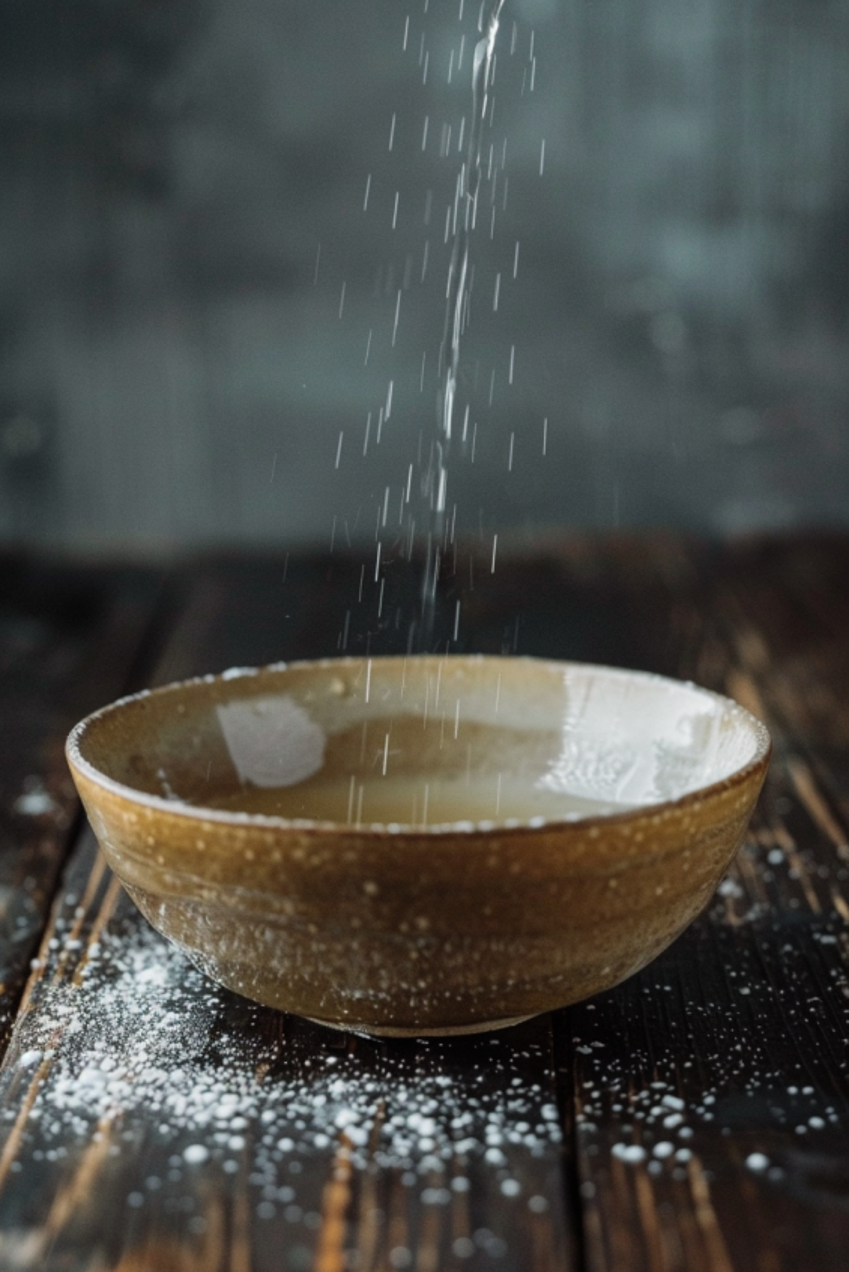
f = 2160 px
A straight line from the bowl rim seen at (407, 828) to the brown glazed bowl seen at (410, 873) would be 1.1 centimeters long.
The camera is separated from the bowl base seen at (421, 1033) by 51.5 centimeters.
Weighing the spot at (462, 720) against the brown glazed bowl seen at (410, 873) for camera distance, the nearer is the brown glazed bowl seen at (410, 873).
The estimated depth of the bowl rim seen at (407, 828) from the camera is 46.8 centimeters.
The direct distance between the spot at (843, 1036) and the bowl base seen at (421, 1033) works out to 10.4 centimeters.
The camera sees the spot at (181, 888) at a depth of 49.6 centimeters.
